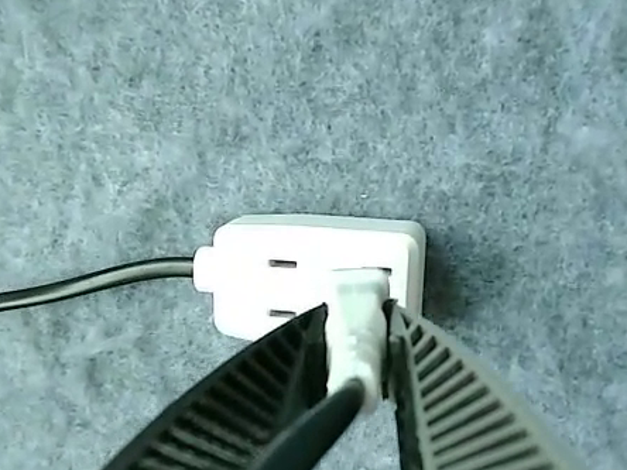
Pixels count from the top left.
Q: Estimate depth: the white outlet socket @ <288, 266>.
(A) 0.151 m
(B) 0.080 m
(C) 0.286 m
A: A
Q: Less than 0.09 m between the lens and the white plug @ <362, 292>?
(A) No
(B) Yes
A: A
